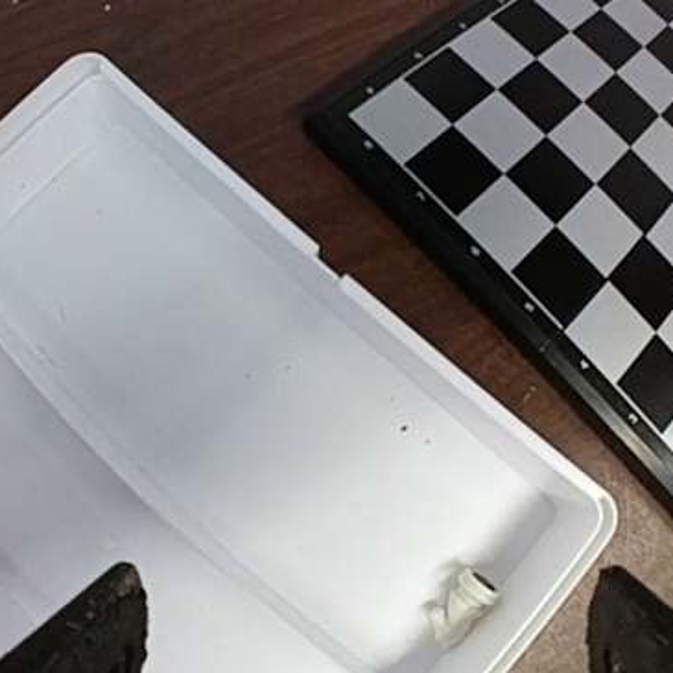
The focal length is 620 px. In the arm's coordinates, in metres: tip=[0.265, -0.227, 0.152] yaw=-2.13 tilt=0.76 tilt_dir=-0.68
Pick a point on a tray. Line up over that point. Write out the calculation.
Tray: pixel (218, 377)
Going straight down, the gripper lands at: (329, 540)
Offset right in the picture ≈ -0.045 m
Offset up in the picture ≈ 0.062 m
Picture right, in the arm's axes = (cos(yaw), sin(yaw)) = (cos(-2.13), sin(-2.13)) = (-0.531, -0.848)
Picture up, in the arm's axes = (-sin(yaw), cos(yaw)) = (0.848, -0.531)
Move = offset right · picture right + offset up · picture up = -0.045 · (-0.531, -0.848) + 0.062 · (0.848, -0.531) = (0.076, 0.005) m
Target = tip + move = (0.265, -0.227) + (0.076, 0.005) = (0.341, -0.222) m
Distance to move = √(0.076² + 0.005²) = 0.076 m
Already lined up (within 0.02 m)? 0.076 ≥ 0.02, so no
